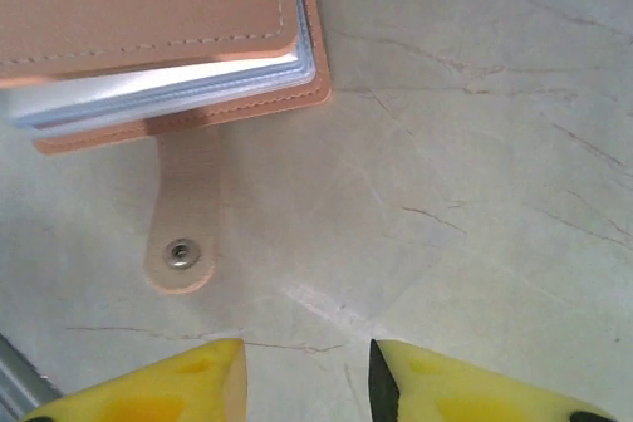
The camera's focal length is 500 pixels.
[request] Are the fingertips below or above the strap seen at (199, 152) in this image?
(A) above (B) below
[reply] B
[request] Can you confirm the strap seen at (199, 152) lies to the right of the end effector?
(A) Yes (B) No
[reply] B
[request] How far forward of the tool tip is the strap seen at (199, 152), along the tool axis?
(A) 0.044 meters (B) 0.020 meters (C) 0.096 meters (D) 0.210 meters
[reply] C
